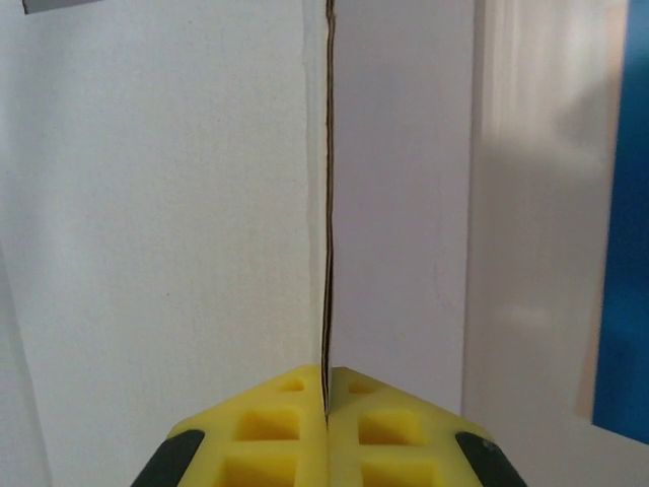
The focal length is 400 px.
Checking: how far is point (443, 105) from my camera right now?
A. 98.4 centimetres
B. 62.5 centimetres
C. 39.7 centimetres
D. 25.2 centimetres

C

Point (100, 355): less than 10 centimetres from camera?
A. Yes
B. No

B

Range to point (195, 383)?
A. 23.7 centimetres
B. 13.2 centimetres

A

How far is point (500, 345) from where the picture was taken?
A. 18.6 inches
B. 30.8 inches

A

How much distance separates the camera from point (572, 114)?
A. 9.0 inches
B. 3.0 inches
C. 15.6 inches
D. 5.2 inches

C

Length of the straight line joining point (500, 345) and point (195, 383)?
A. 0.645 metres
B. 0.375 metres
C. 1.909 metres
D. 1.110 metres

B

